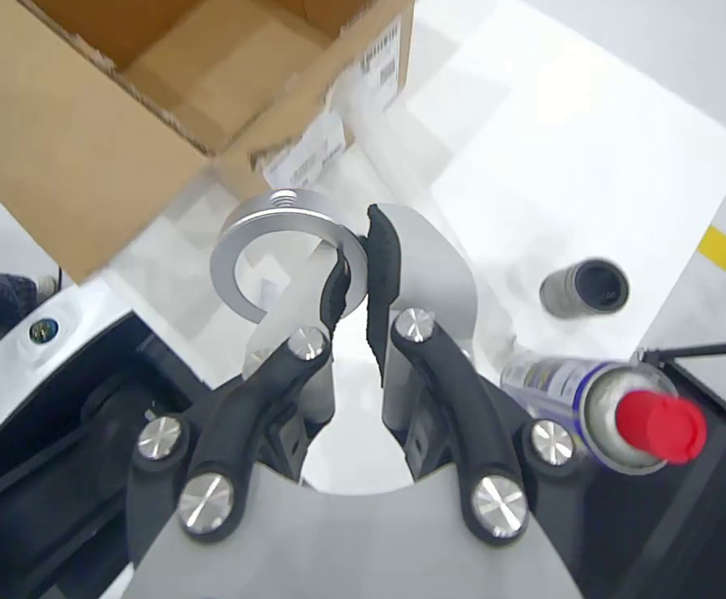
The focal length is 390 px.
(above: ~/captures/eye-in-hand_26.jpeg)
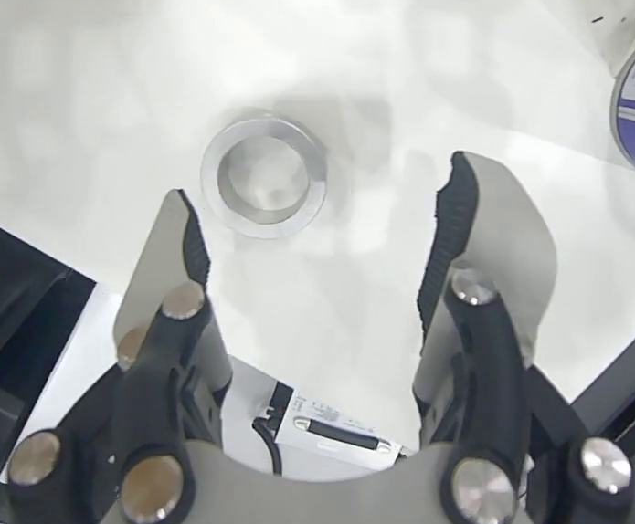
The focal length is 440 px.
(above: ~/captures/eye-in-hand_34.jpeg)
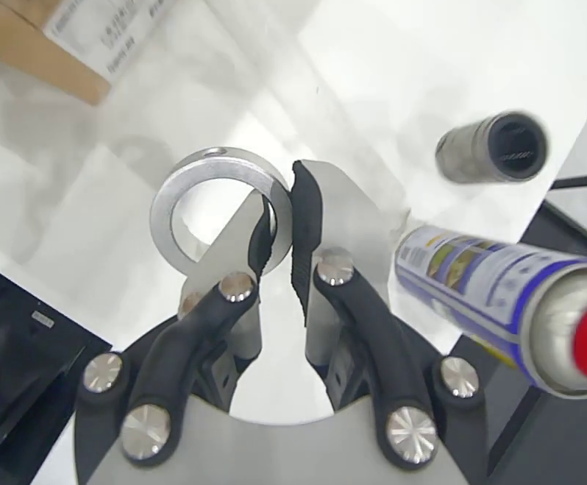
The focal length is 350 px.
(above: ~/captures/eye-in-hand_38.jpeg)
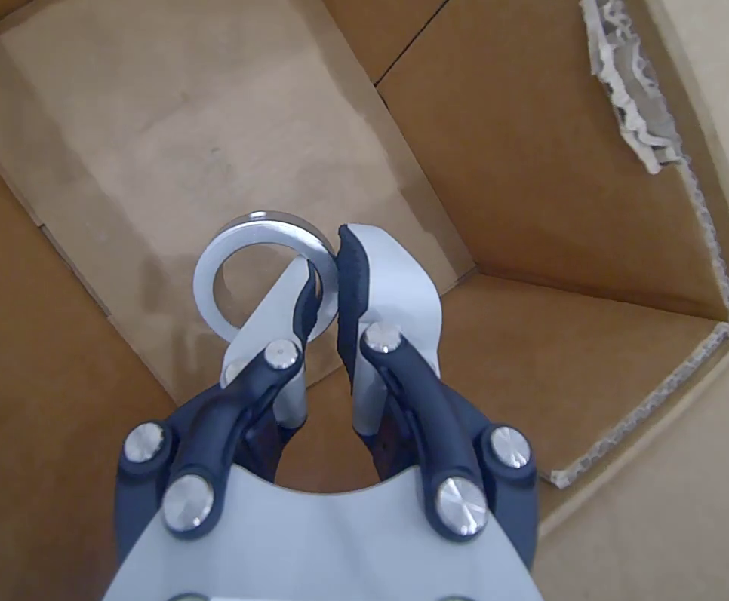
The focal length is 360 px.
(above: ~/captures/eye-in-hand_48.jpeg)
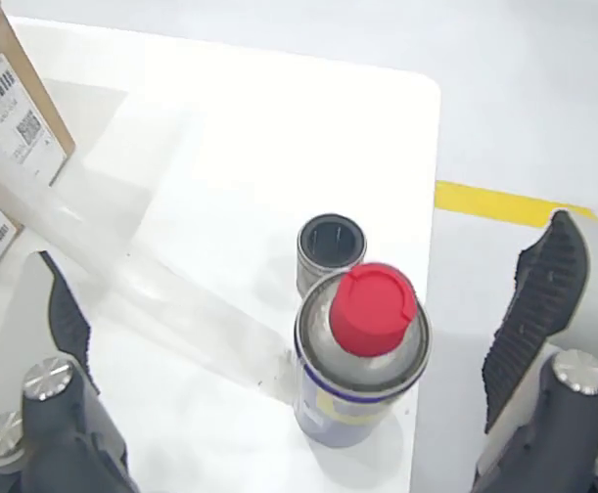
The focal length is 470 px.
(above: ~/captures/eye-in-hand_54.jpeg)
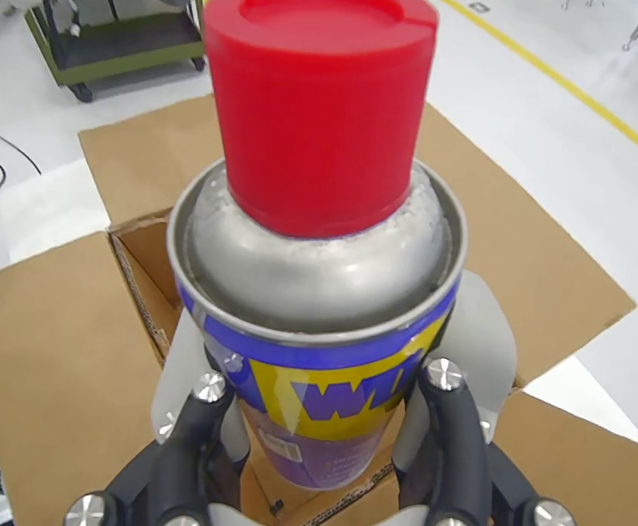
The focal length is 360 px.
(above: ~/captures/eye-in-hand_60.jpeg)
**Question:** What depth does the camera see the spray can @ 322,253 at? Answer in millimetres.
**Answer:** around 65 millimeters

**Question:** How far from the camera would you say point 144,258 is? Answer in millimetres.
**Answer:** around 384 millimeters

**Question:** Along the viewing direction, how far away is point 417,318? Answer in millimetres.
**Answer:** around 70 millimeters

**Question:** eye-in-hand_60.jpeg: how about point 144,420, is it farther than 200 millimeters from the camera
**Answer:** yes

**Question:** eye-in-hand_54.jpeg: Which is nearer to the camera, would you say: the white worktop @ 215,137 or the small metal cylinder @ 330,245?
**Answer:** the small metal cylinder

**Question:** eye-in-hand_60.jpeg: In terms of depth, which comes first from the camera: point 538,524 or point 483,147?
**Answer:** point 538,524

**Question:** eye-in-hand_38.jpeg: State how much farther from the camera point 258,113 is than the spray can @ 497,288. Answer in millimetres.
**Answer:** around 107 millimeters

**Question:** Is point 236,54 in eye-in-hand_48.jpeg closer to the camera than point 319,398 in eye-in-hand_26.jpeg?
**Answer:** no

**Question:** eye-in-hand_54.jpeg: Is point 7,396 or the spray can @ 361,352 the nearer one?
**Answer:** point 7,396

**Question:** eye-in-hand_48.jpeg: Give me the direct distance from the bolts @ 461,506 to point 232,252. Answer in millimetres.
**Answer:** around 96 millimeters

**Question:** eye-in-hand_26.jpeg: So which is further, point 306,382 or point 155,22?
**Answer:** point 155,22

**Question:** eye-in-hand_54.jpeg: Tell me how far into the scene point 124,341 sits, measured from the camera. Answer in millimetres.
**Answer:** around 381 millimeters

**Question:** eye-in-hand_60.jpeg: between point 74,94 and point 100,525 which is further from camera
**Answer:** point 74,94

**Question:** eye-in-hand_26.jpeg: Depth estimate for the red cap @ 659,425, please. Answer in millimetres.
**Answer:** around 201 millimeters

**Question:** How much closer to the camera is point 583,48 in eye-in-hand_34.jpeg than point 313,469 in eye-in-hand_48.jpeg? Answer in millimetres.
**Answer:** 36 millimeters

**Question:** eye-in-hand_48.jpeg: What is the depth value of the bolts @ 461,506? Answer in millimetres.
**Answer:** around 61 millimeters

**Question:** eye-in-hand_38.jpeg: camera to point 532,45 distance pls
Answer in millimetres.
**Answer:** around 290 millimeters

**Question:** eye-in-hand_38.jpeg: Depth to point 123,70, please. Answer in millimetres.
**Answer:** around 271 millimeters

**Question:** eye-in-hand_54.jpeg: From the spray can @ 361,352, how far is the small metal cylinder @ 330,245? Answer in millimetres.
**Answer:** around 166 millimeters

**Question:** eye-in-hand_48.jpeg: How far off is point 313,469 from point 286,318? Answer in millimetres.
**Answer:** around 115 millimeters

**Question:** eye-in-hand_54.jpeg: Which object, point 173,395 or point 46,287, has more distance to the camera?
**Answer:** point 173,395

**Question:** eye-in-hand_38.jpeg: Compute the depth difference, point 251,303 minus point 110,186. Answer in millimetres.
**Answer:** around -204 millimeters

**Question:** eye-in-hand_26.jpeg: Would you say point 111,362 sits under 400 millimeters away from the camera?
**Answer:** no

